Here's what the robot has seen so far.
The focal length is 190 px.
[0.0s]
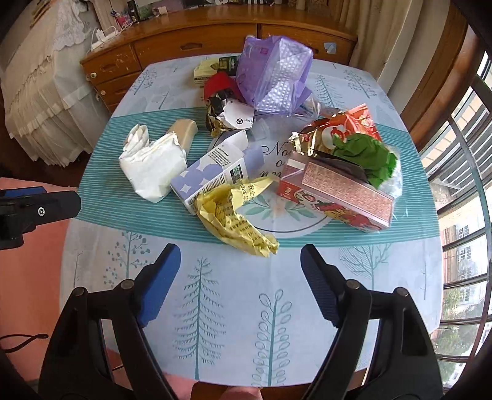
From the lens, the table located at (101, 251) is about 214 mm away.
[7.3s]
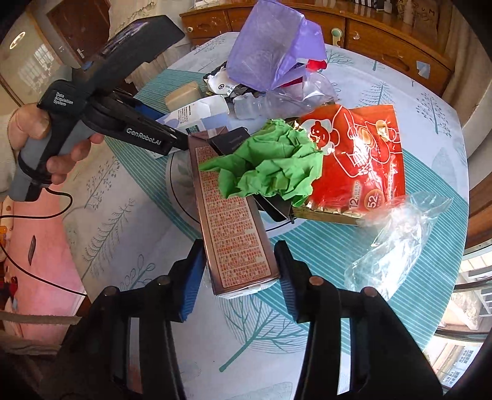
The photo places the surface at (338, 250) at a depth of 144 mm.
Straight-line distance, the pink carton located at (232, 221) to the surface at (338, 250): 100 mm.
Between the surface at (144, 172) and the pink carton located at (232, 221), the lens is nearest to the pink carton located at (232, 221).
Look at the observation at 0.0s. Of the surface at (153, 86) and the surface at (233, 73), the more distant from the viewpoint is the surface at (153, 86).
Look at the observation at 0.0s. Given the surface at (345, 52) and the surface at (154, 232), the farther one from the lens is the surface at (345, 52).
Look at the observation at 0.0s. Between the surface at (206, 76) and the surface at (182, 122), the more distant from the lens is the surface at (206, 76).
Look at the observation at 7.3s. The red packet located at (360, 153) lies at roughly 133 mm from the camera.
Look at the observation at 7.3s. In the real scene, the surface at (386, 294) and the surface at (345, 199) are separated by 98 mm, point to point.
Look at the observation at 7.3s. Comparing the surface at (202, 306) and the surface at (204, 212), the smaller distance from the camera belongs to the surface at (204, 212).
